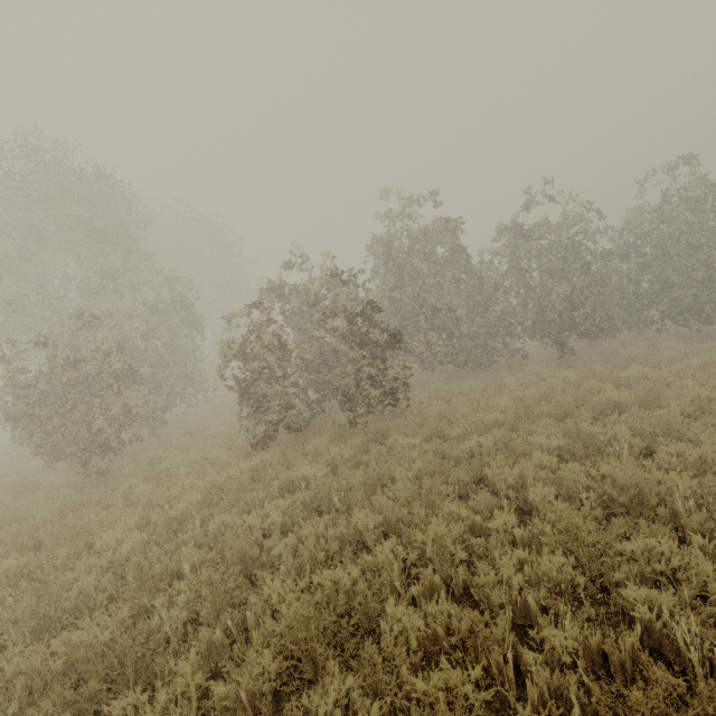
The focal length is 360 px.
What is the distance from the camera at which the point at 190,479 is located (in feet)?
25.5

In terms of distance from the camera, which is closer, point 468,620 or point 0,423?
point 468,620

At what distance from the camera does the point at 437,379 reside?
15.0 metres

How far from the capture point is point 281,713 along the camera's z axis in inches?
127

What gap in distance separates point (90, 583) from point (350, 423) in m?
5.94

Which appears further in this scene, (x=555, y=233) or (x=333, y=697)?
(x=555, y=233)

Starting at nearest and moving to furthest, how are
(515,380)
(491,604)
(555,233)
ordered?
(491,604)
(515,380)
(555,233)

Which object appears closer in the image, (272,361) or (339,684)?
(339,684)

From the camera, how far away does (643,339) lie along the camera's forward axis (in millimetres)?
14914

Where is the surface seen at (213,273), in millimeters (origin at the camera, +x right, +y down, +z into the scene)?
(-12368, -7211, 30562)

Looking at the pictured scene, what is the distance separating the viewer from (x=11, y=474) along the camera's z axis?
33.2ft

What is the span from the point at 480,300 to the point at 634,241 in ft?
21.5

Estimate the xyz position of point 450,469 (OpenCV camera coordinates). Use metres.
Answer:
(1.71, 2.06, 6.63)

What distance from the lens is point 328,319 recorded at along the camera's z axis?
28.9 ft

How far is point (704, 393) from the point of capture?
8.17 meters

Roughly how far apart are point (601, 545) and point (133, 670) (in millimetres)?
5150

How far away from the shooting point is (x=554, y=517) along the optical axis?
4879 mm

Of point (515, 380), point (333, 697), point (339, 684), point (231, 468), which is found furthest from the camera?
point (515, 380)

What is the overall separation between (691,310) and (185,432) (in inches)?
804

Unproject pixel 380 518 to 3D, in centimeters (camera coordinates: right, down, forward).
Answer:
(35, 243, 542)

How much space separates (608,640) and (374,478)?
4040 mm

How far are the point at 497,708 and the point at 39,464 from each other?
51.7ft

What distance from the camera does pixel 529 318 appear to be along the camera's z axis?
48.1 feet
